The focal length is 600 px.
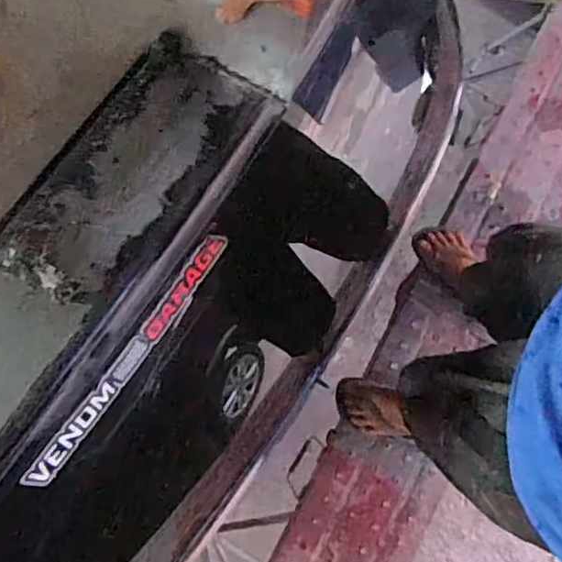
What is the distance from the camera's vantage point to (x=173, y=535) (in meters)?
1.149

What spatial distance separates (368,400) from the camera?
131.9 cm

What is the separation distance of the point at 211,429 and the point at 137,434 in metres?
0.136

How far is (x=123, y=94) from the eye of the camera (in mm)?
548

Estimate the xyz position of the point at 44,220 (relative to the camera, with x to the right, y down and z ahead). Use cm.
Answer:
(-21.3, -5.7, 53.5)

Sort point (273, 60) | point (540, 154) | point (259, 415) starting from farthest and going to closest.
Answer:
point (540, 154) → point (259, 415) → point (273, 60)

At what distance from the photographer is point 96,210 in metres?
0.539

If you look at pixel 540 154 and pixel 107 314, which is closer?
pixel 107 314

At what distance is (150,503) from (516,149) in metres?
1.081

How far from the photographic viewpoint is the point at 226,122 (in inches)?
21.67

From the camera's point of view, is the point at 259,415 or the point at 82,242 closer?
the point at 82,242

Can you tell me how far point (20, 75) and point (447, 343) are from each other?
1.079 m

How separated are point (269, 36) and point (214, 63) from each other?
0.061 metres

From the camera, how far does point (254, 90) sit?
54.8 cm

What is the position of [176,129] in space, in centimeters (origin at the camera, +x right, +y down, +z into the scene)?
(-9.9, -14.4, 54.8)

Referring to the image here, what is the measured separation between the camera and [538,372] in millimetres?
563

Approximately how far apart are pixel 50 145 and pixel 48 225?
2.98 inches

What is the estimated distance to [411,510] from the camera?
1.343m

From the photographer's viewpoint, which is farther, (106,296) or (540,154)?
(540,154)

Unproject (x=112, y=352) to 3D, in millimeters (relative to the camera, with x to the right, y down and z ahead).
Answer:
(-162, 64, 589)

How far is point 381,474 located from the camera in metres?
1.330

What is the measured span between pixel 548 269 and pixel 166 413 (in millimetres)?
746

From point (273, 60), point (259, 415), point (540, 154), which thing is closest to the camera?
point (273, 60)
